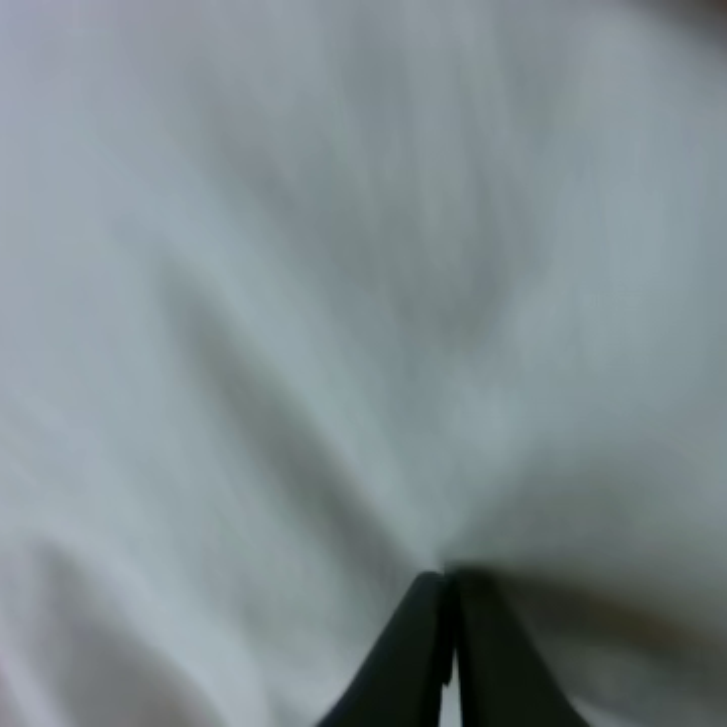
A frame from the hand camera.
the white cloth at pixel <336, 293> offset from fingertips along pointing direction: 0.027 meters
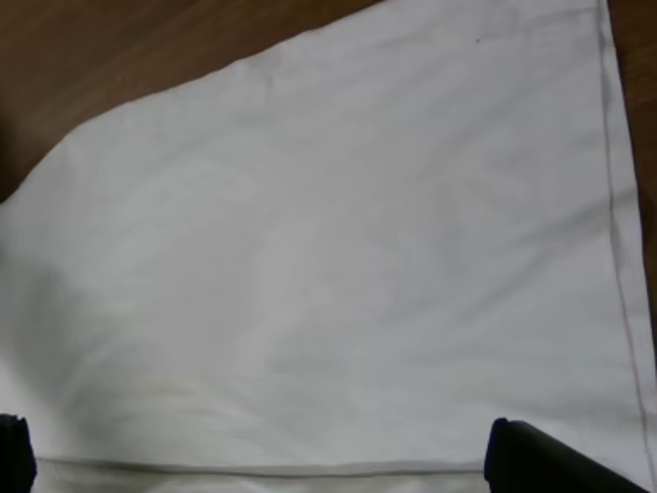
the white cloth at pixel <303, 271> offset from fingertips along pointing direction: 0.205 meters
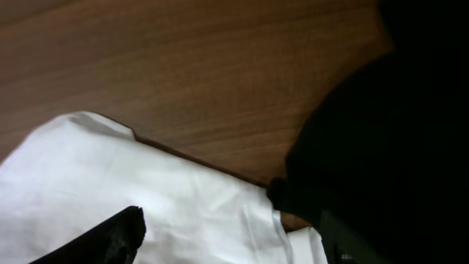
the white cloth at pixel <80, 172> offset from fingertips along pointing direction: 0.158 meters
